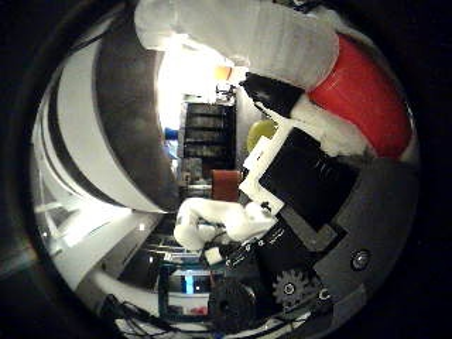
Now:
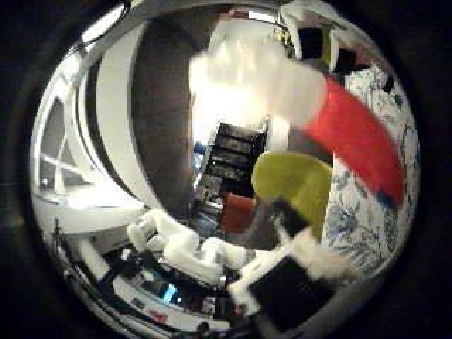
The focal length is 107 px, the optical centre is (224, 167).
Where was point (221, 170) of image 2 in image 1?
[198, 150]
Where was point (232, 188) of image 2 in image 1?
[214, 165]
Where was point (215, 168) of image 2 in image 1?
[192, 150]
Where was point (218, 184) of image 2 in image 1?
[198, 165]
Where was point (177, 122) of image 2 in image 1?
[144, 111]
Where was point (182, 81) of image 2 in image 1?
[144, 66]
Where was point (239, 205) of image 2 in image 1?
[226, 178]
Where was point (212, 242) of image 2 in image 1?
[254, 204]
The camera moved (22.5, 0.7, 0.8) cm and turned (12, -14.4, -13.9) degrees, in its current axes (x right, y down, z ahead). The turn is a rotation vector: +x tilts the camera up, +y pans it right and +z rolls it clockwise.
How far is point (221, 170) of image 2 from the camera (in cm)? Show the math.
In image 1: (198, 150)
Lens distortion: small
Without the rotation = (198, 150) rotated by (-12, 14.4, 13.9) degrees = (227, 170)
Parallax in x = 227 - 221 = 6 px, too small to triangulate
Depth ≈ 376.3 cm
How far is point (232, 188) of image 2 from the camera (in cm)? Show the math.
In image 1: (214, 165)
Lens distortion: small
Without the rotation = (214, 165) rotated by (-12, 14.4, 13.9) degrees = (239, 189)
Parallax in x = 239 - 232 = 7 px, too small to triangulate
Depth ≈ 370.6 cm
